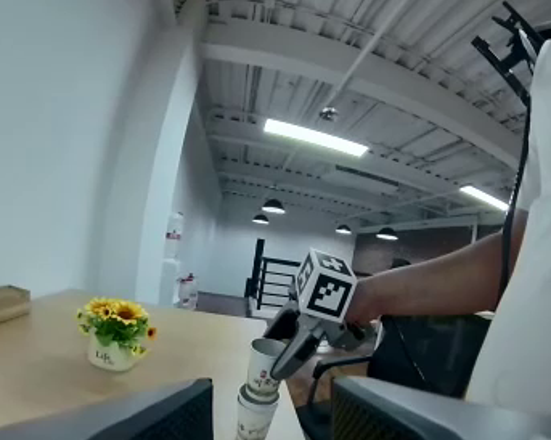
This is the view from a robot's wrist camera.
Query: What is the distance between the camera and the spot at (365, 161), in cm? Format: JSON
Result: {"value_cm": 383.3}
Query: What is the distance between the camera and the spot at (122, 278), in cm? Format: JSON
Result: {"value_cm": 125.7}
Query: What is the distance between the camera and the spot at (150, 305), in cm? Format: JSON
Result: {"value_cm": 100.3}
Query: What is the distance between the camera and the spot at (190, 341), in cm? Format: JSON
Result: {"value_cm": 71.5}
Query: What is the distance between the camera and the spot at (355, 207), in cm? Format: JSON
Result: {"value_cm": 494.4}
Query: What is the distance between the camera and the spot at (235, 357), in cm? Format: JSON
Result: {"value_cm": 66.0}
